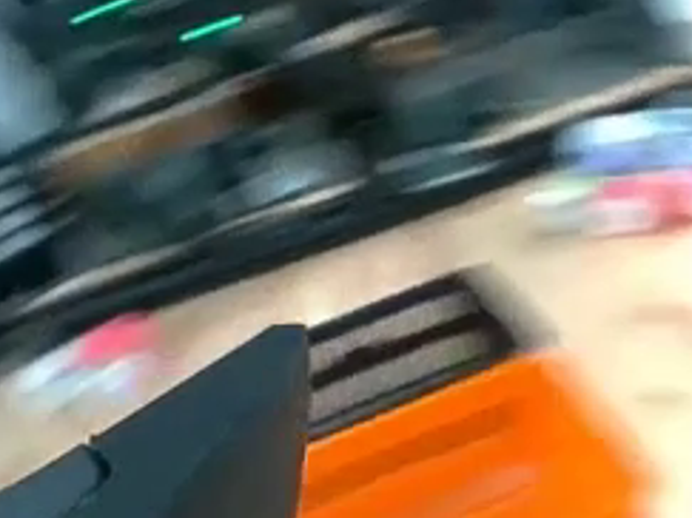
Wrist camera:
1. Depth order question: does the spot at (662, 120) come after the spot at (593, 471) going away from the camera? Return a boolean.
True
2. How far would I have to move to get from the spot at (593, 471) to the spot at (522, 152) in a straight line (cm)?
Around 51.2 centimetres, point to point.
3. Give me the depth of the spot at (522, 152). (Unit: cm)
About 79.4 centimetres.
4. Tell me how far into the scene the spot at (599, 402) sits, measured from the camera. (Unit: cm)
I'd say 43.5 centimetres.
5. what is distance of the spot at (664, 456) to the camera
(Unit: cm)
Approximately 38.1 centimetres.
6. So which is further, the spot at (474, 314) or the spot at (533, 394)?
It would be the spot at (474, 314).
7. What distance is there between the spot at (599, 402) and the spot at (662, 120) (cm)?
Straight line: 33.6 centimetres.
